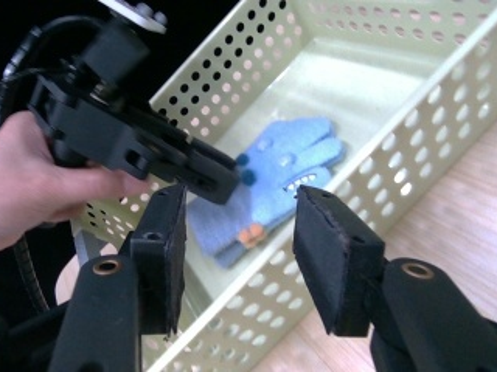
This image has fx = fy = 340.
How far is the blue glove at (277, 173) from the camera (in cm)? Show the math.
True size ≈ 13.8 cm
Edges: (202, 249), (330, 120)
Size in pixels = √((330 − 202)² + (249 − 120)²) = 182 px
Depth = focal length × true size ÷ size in pixels = 340 × 13.8 ÷ 182 = 25.8 cm
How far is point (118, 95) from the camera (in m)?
0.218
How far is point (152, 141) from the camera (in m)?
0.206
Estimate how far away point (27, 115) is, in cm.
22.4
